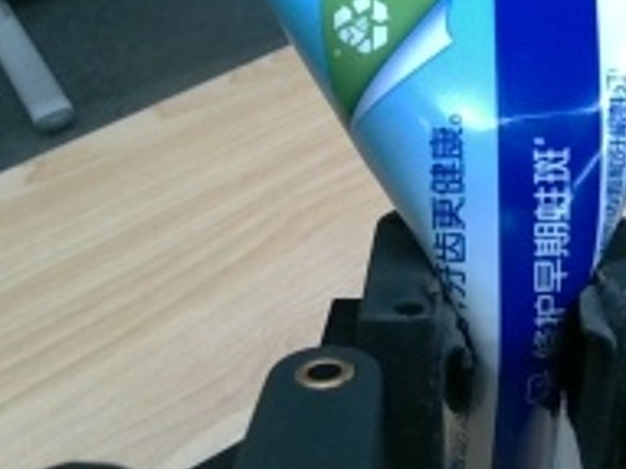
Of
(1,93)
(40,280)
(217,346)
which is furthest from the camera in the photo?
(1,93)

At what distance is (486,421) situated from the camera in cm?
8.7

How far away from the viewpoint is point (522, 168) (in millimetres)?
79

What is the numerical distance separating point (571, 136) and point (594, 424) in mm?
33

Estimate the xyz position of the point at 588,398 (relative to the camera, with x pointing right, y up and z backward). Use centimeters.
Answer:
(3.1, -1.9, -7.8)

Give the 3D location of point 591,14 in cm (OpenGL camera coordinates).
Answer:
(3.1, 2.5, -7.6)

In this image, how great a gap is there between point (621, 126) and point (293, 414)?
0.158ft

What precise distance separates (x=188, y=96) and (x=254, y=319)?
0.155m

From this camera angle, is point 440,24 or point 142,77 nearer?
point 440,24

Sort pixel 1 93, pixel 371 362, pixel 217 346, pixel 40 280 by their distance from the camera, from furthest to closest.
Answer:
pixel 1 93 > pixel 40 280 > pixel 217 346 > pixel 371 362

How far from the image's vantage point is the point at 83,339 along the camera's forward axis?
1.052 feet

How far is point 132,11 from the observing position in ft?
5.139

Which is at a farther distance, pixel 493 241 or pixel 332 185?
pixel 332 185

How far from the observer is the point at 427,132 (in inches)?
3.17

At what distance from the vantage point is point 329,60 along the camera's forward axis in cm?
8.3

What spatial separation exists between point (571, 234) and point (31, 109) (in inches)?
54.68

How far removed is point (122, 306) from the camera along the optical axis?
0.329 m

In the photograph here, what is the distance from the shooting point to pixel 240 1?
1571mm

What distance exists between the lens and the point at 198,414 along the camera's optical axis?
11.58 inches

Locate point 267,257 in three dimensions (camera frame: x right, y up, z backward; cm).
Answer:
(-2.0, -1.1, -33.9)

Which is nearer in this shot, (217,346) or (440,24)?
(440,24)

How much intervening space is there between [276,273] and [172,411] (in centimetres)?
7.5

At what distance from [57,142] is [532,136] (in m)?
1.350
